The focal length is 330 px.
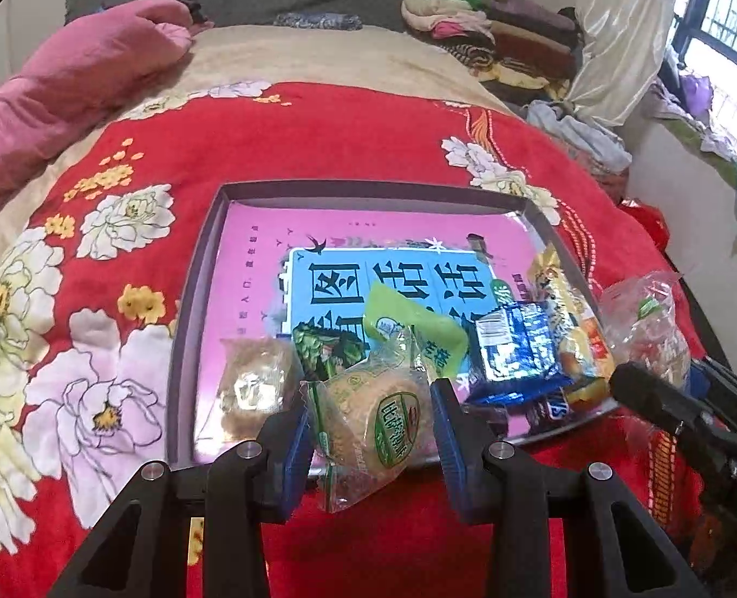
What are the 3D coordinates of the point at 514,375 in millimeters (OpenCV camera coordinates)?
(85, 45, 179)

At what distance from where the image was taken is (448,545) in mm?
146

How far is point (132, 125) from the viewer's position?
35.3cm

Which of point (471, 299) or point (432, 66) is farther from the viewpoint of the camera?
point (432, 66)

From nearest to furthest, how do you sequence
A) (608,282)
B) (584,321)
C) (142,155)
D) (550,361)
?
1. (550,361)
2. (584,321)
3. (608,282)
4. (142,155)

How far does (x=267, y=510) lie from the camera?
2.50 inches

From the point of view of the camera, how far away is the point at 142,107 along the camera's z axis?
406 mm

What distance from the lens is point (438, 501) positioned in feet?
0.518

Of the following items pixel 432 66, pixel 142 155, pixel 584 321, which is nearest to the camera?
pixel 584 321

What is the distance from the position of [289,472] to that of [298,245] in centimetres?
20.6

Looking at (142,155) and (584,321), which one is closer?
(584,321)

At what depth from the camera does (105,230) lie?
218mm

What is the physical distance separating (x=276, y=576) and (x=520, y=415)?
0.174 meters

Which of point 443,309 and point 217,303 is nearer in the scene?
point 217,303

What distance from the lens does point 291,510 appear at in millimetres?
68

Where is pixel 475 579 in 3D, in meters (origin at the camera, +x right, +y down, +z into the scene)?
(0.059, 0.160, 0.133)

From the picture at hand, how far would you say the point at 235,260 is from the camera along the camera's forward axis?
23.8 cm

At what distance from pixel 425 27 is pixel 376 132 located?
136.9cm

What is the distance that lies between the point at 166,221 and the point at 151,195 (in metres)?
0.039

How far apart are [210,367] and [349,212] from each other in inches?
6.89

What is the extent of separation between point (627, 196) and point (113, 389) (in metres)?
1.938

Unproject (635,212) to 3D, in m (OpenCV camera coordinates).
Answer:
(1.149, -0.379, 1.069)

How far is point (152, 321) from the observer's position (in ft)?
0.638
